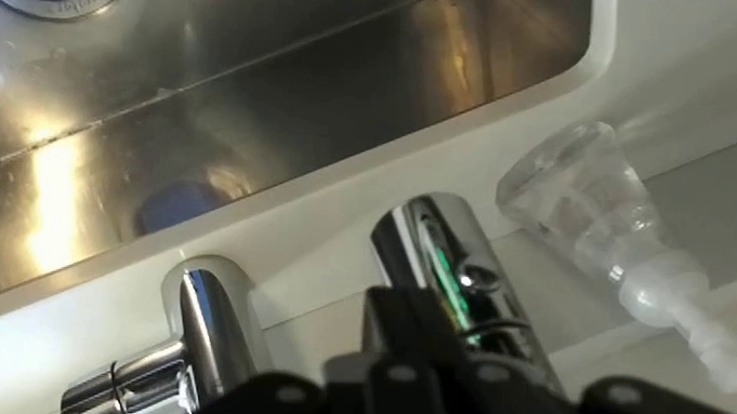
Measured from the camera, the point at (x=127, y=395) is 17 in away.
The photo places the point at (x=569, y=50) at a depth of 21 in.
From the viewpoint of this photo, the point at (x=398, y=391) is 5 in away.
